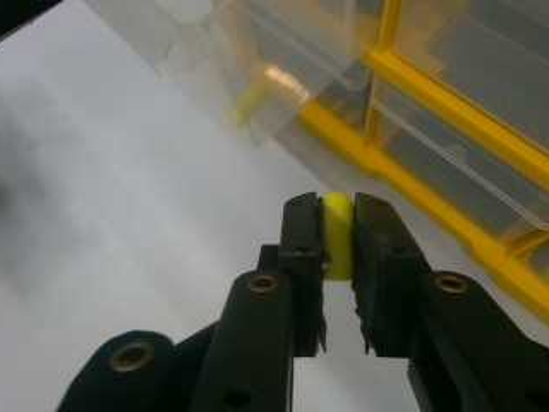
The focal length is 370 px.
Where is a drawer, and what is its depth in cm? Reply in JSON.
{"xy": [489, 189], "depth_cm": 18.6}
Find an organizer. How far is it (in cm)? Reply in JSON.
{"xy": [251, 54], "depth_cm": 12.5}
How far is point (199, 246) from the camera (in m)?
0.287
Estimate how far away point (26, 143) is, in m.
0.336
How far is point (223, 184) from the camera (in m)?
0.304
